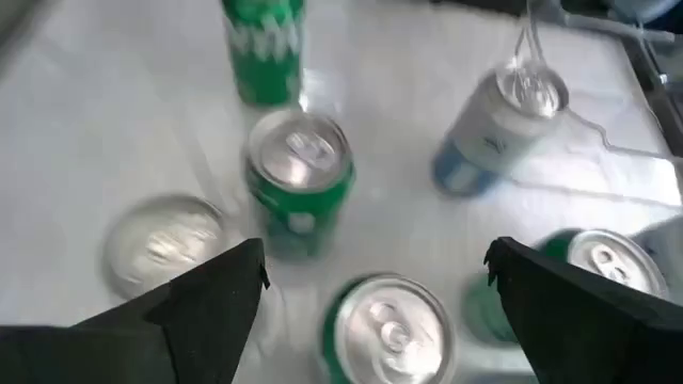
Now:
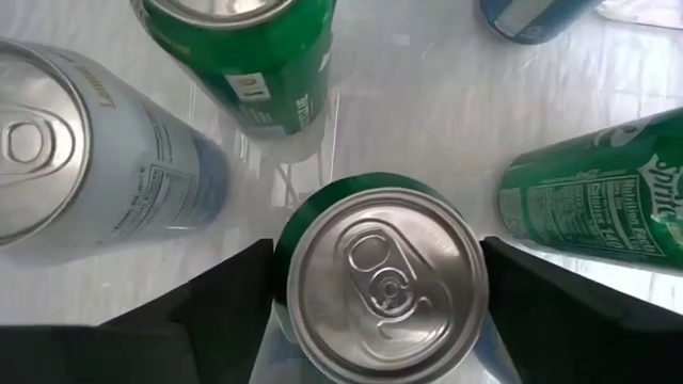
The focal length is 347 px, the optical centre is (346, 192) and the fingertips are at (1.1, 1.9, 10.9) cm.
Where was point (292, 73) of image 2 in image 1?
[324, 216]
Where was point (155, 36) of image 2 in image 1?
[253, 191]
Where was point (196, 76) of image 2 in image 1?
[266, 213]
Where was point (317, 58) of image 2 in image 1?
[338, 207]
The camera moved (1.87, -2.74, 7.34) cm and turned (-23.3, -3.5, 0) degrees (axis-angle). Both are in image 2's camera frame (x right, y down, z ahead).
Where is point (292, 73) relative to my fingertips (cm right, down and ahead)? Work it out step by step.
Same point in image 1: (324, 216)
Lens distortion: small
With the camera's turn undone = (324, 216) rotated by (23.3, 3.5, 0) degrees = (345, 70)
Parallax in x = 345 - 292 = 53 px
Pixels from centre = 345 - 346 = -1 px
Depth = (focal length × move right - pixels from centre × move ahead) / parallax = (347 × 1.87 - (-1) × 7.34) / 53 = (648.89 - (-7.34)) / 53 = 656.23 / 53 = 12.4 cm
Right of the camera = (x - centre x) × depth / focal length = (292 - 346) × 12.4 / 347 = -1.9 cm
Down from the camera = (y - centre y) × depth / focal length = (73 - 192) × 12.4 / 347 = -4.3 cm
From the fingertips = (right, down, depth) - fingertips = (-1.9, -4.3, 12.4) - (1.1, 1.9, 10.9) = (-3.0, -6.2, 1.5) cm
Is that point where the fingertips would close? no
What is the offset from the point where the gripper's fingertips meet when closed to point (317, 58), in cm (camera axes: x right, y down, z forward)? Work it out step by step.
Same point in image 1: (338, 207)
Lens distortion: small
With the camera's turn undone = (338, 207) rotated by (23.3, 3.5, 0) degrees = (360, 60)
Parallax in x = 360 - 317 = 43 px
Pixels from centre = 360 - 346 = 14 px
Depth = (focal length × move right - pixels from centre × move ahead) / parallax = (347 × 1.87 - 14 × 7.34) / 43 = (648.89 - 102.76) / 43 = 546.13 / 43 = 12.7 cm
Right of the camera = (x - centre x) × depth / focal length = (317 - 346) × 12.7 / 347 = -1.1 cm
Down from the camera = (y - centre y) × depth / focal length = (58 - 192) × 12.7 / 347 = -4.9 cm
From the fingertips = (right, down, depth) - fingertips = (-1.1, -4.9, 12.7) - (1.1, 1.9, 10.9) = (-2.2, -6.8, 1.8) cm
Is that point where the fingertips would close? no
